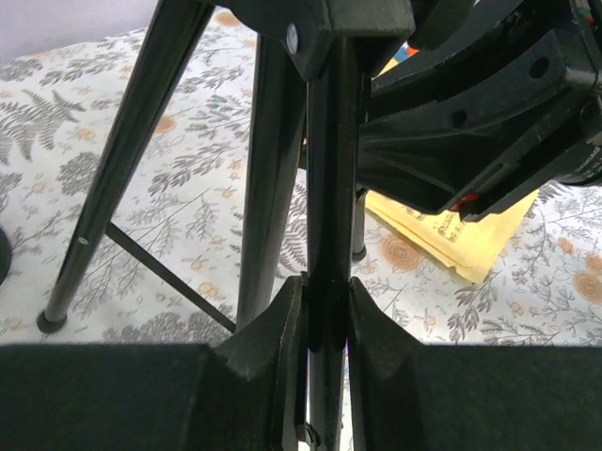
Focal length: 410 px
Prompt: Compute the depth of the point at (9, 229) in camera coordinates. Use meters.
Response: 0.364 meters.

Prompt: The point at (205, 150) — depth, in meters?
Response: 0.453 meters.

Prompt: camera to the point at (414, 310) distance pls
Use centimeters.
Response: 37.3 centimeters.

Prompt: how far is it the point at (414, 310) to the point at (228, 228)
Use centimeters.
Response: 19.4 centimeters.

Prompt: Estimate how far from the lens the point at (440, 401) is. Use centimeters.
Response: 3.0 centimeters.

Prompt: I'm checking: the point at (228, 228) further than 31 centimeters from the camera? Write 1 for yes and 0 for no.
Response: 1

